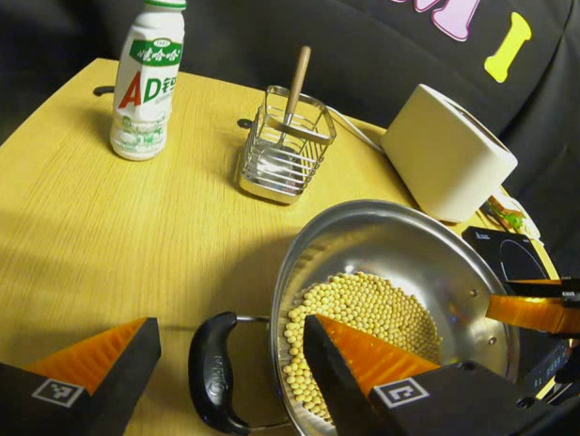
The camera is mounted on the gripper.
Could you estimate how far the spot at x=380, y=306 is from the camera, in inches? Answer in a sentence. The distance between the lens and the spot at x=380, y=306 is 11.0 in.
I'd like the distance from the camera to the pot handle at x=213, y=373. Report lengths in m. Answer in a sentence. The pot handle at x=213, y=373 sits 0.112 m from the camera.
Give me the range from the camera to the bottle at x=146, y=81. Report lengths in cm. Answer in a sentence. The range from the camera to the bottle at x=146, y=81 is 21.4 cm.
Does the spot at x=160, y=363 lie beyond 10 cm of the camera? yes
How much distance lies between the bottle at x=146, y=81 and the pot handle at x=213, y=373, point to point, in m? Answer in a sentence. The distance of the bottle at x=146, y=81 from the pot handle at x=213, y=373 is about 0.248 m.
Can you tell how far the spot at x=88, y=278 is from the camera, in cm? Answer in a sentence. Measured from the camera, the spot at x=88, y=278 is 18.7 cm away.
